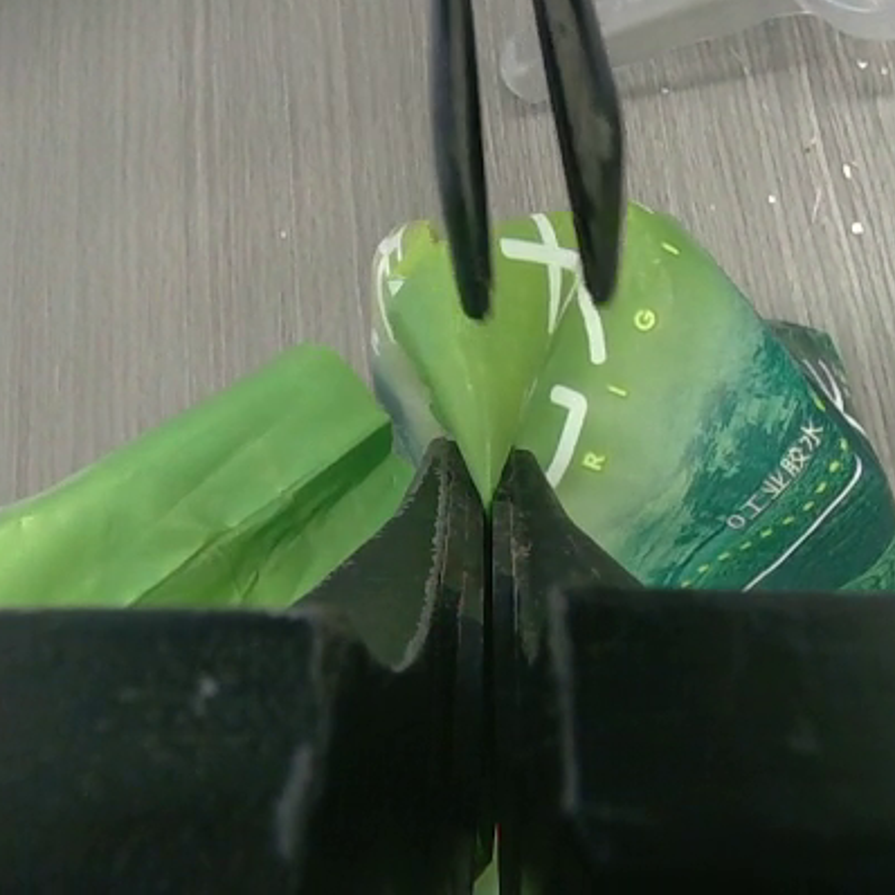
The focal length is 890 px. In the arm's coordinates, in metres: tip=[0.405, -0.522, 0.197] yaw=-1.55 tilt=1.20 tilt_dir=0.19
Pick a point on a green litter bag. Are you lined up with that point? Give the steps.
Green litter bag: at (693, 435)
Where the gripper would land if lowered vertically: (685, 543)
Error right in the picture: about 0.030 m
Error up in the picture: about 0.007 m
Picture right, in the arm's axes = (cos(yaw), sin(yaw)) = (cos(-1.55), sin(-1.55)) = (0.021, -1.000)
Picture up, in the arm's axes = (-sin(yaw), cos(yaw)) = (1.000, 0.021)
Move = error right * picture right + error up * picture up = 0.030 * (0.021, -1.000) + 0.007 * (1.000, 0.021) = (0.008, -0.030) m
New position = tip + move = (0.405, -0.522) + (0.008, -0.030) = (0.413, -0.552) m
Length of the move = sqrt(0.008^2 + (-0.030)^2) = 0.031 m
Lined up (within 0.02 m)? 0.031 >= 0.02, so no
